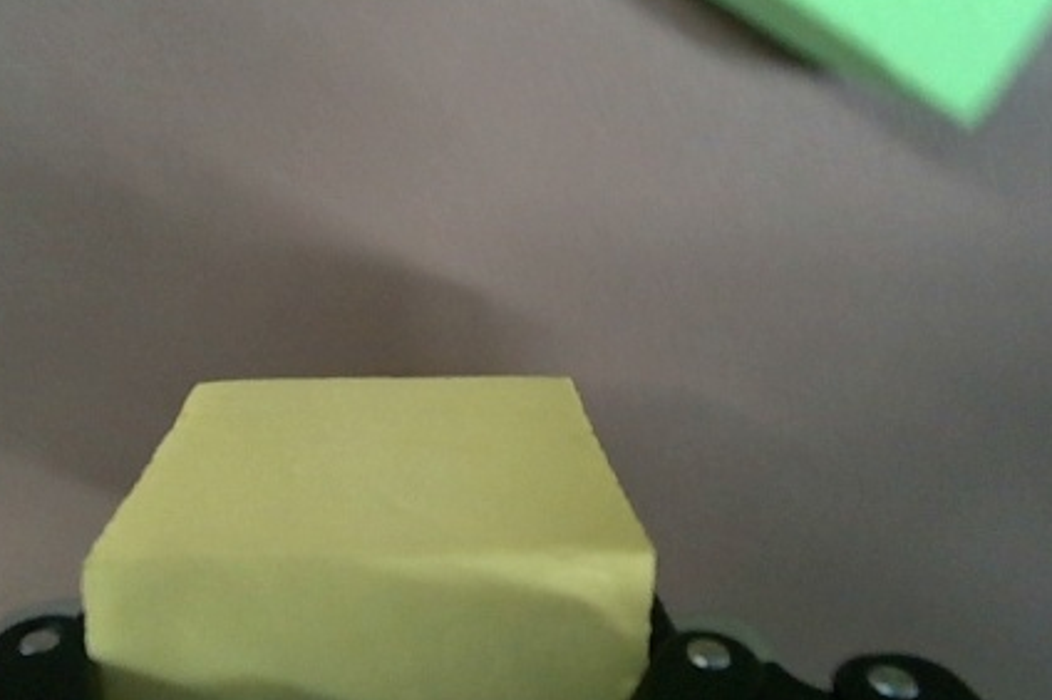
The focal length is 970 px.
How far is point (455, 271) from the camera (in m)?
0.207
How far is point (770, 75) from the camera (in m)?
0.194
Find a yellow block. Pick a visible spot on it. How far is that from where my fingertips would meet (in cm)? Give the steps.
Where the fingertips would meet: pixel (389, 580), depth: about 16.4 cm
Yellow block: pixel (368, 589), depth: about 10.2 cm
Ahead = object depth - fingertip depth = 10.2 - 16.4 = -6.2 cm
Right of the fingertips: about 0.2 cm
Down from the fingertips: about -2.2 cm
Straight-line distance = sqrt(ahead^2 + right^2 + down^2) = sqrt((-6.2)^2 + 0.2^2 + (-2.2)^2) = 6.6 cm
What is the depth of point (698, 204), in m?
0.201
